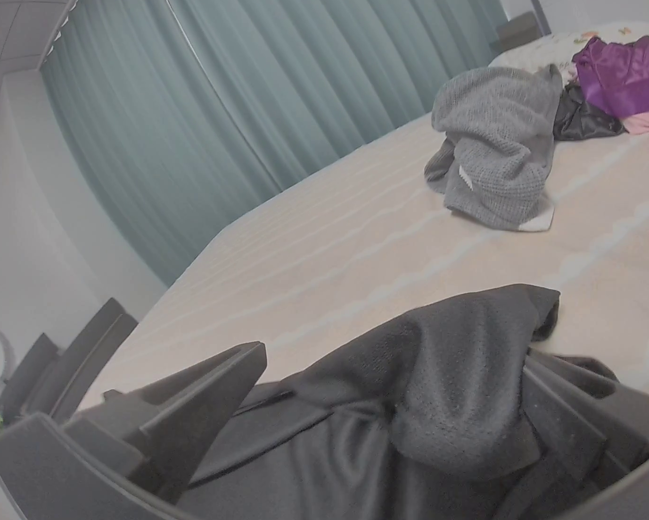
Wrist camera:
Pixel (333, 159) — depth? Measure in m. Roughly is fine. 1.3
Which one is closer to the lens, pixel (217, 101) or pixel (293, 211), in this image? pixel (293, 211)
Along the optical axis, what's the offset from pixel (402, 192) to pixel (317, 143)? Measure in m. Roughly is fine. 0.9
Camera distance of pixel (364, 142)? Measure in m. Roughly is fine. 1.3
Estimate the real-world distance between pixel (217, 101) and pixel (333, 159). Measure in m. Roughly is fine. 0.8
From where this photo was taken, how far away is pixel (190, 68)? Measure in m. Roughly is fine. 1.1
